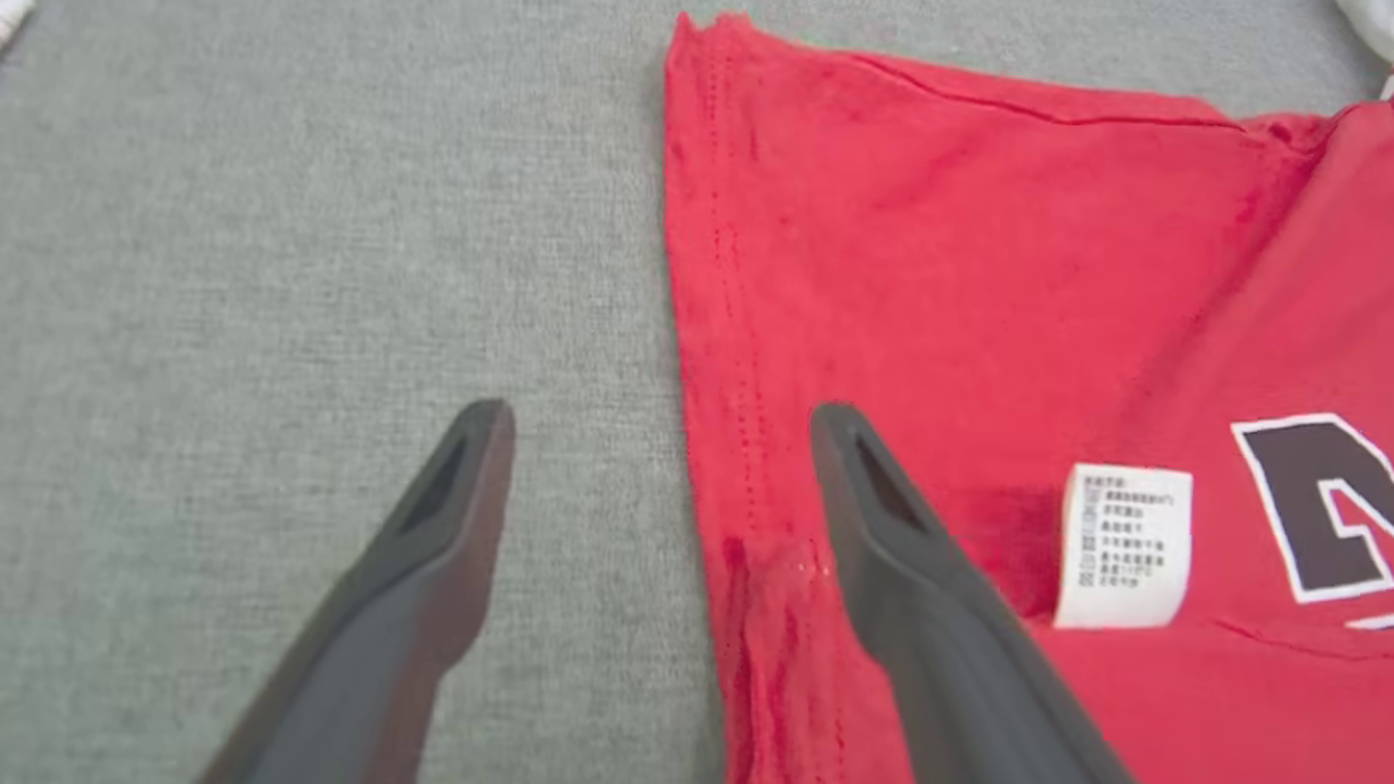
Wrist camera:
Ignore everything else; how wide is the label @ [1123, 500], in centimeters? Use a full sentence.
Measured across, the label @ [1123, 500] comes to 2.4 centimeters.
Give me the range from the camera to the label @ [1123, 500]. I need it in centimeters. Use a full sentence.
The camera sees the label @ [1123, 500] at a depth of 15.0 centimeters.
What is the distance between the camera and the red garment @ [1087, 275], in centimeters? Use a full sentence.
The camera sees the red garment @ [1087, 275] at a depth of 20.5 centimeters.
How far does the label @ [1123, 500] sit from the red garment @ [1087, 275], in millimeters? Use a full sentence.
The distance from the red garment @ [1087, 275] to the label @ [1123, 500] is 77 millimeters.
